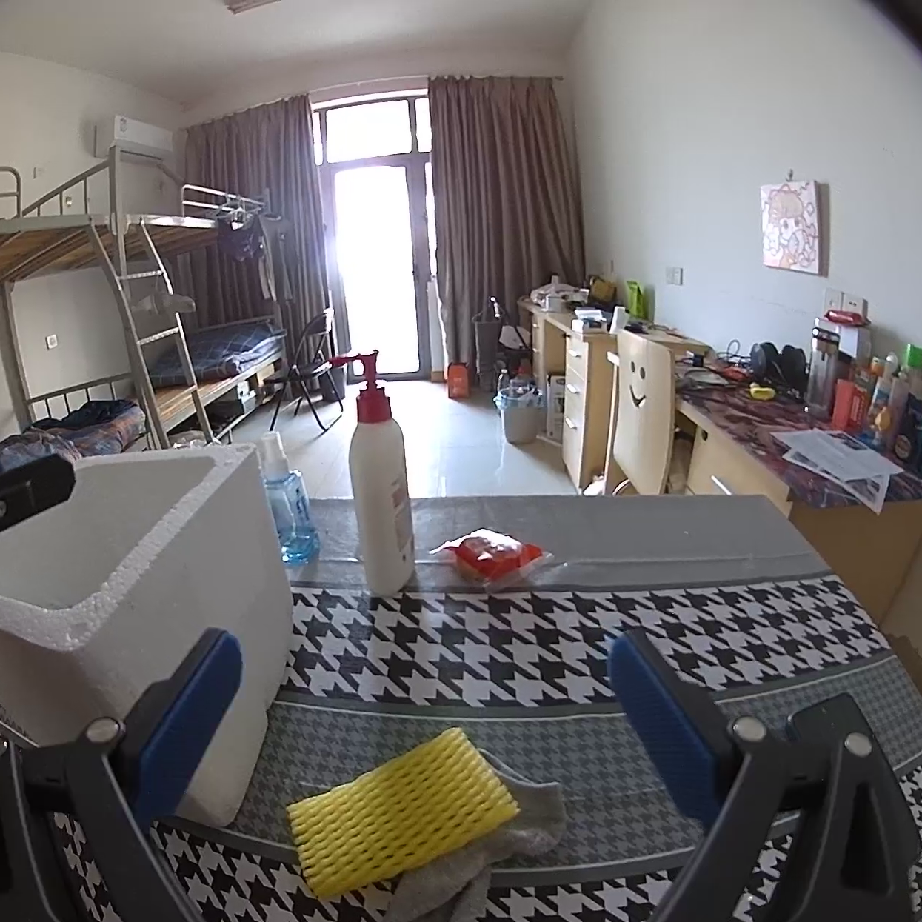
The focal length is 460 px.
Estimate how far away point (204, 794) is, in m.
0.175
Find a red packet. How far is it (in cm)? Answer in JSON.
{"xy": [495, 556], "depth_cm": 37.8}
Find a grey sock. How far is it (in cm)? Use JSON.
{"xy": [469, 882], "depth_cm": 16.3}
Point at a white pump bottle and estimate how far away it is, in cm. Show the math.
Position in the image: (383, 504)
Edges: (350, 477), (407, 470)
Size in pixels = √((407 − 350)² + (477 − 470)²) = 57 px
Real size ≈ 4.3 cm
Distance = focal length × real size / size in pixels = 460 × 4.3 / 57 = 34.7 cm
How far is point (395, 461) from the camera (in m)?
0.333
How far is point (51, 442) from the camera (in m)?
1.126
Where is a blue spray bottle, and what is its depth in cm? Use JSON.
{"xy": [291, 512], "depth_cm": 40.3}
